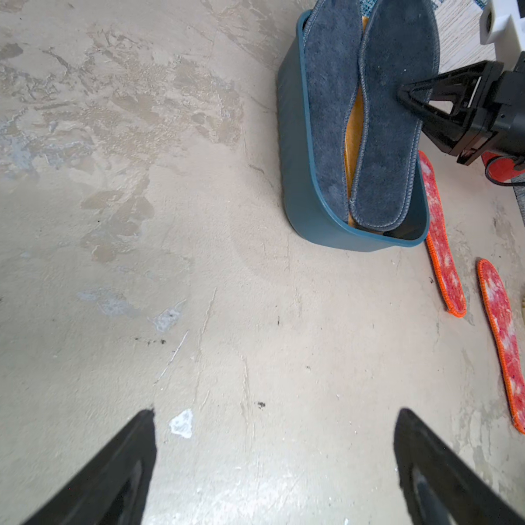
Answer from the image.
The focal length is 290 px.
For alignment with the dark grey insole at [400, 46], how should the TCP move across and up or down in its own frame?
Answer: 13.5cm right, then 13.4cm up.
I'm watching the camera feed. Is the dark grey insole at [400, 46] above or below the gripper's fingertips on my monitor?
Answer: Above.
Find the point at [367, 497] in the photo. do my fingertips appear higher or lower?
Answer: Higher.
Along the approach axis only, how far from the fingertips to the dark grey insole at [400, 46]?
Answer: 32.1cm.
